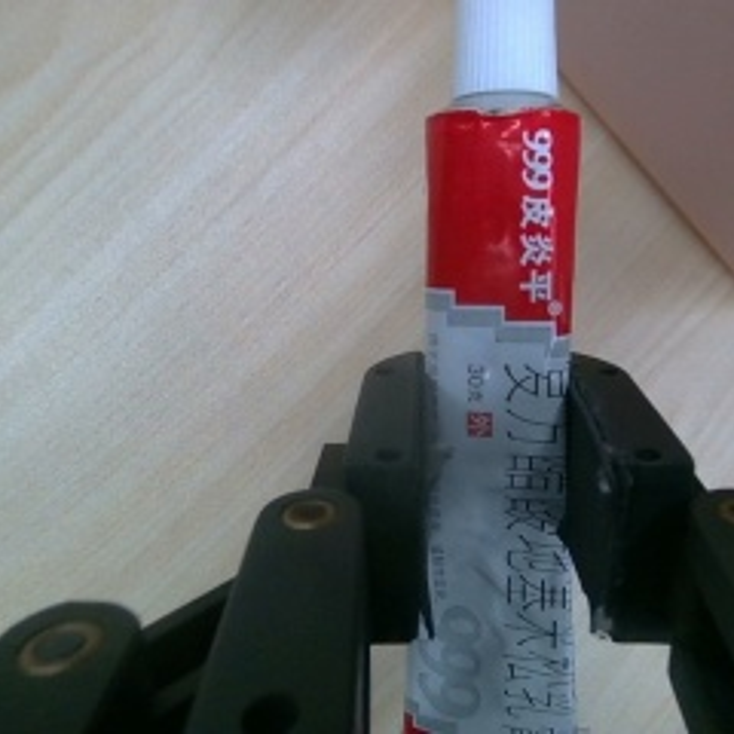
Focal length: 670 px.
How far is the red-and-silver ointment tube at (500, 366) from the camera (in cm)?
9.8
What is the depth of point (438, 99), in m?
0.168
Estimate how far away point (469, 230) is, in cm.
9.1
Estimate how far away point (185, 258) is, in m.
0.155
